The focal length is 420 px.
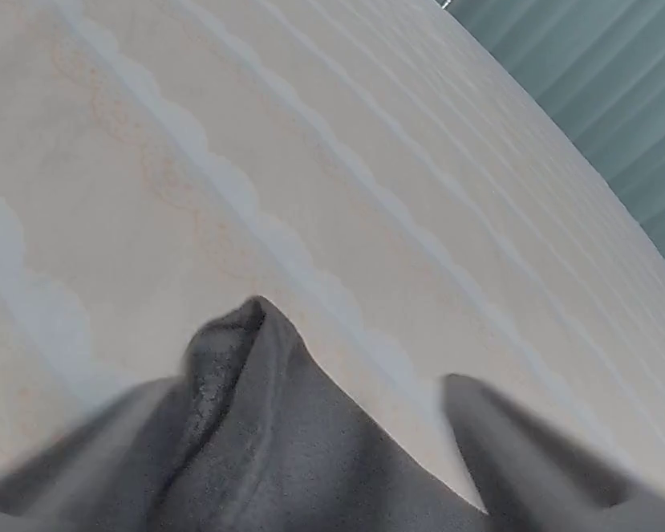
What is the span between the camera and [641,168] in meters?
1.138

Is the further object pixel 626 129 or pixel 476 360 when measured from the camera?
pixel 626 129

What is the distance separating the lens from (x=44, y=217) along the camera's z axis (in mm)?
96

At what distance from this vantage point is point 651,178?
3.744 feet

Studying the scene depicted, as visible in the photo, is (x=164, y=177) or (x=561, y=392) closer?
(x=164, y=177)

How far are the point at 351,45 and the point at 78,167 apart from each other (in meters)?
0.261

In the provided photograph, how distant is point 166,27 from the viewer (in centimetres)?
16.6

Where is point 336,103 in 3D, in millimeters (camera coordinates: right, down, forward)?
(3, -93, 228)

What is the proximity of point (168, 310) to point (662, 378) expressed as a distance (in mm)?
487

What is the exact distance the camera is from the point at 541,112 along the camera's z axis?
0.835 meters

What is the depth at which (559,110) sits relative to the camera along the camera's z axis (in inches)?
45.09

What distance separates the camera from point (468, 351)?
186 mm

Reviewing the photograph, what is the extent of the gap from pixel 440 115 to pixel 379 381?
27.0cm

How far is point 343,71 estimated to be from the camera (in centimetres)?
26.1

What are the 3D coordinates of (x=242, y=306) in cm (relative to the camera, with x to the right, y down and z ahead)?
(-2.7, 1.3, 12.4)

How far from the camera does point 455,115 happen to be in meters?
0.366

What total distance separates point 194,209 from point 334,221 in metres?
0.062

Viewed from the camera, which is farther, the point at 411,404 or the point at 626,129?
the point at 626,129

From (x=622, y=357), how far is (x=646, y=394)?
0.044 metres

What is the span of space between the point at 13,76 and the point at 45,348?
9.1 centimetres

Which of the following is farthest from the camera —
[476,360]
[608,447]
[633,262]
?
[633,262]

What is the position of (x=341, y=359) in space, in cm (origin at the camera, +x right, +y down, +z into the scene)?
(0.3, 3.1, 13.9)

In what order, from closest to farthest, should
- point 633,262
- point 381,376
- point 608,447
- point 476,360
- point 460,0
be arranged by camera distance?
point 381,376 < point 476,360 < point 608,447 < point 633,262 < point 460,0
